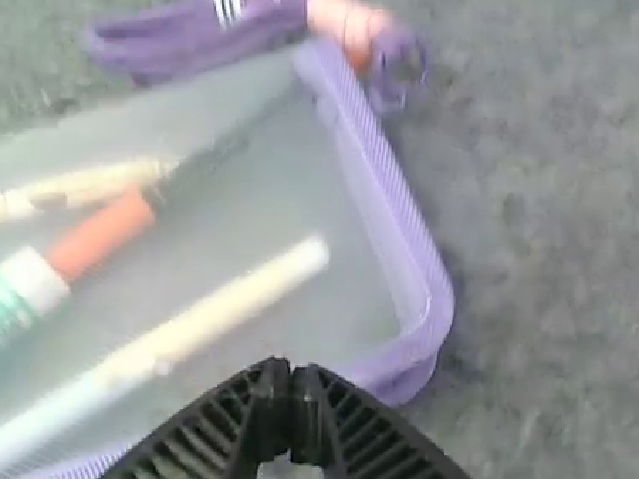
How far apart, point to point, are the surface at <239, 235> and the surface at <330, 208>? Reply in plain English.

They're about 33 mm apart.

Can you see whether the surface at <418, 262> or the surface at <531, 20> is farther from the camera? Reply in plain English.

That would be the surface at <531, 20>.

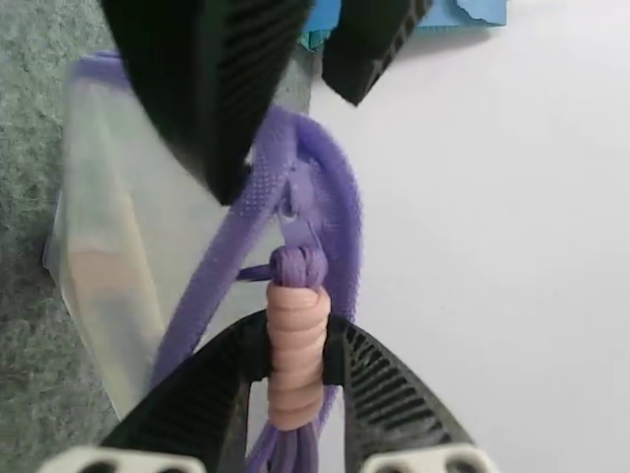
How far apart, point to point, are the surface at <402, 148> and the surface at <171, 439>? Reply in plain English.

They're about 413 mm apart.

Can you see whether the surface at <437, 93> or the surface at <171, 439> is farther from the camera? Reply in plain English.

That would be the surface at <437, 93>.

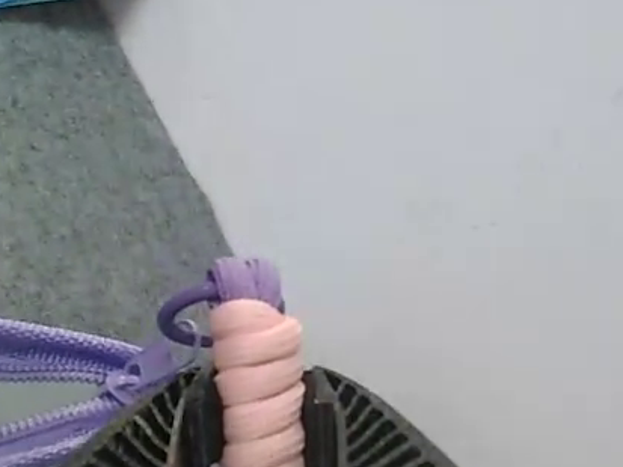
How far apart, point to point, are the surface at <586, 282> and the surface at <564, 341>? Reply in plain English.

They're about 35 mm apart.

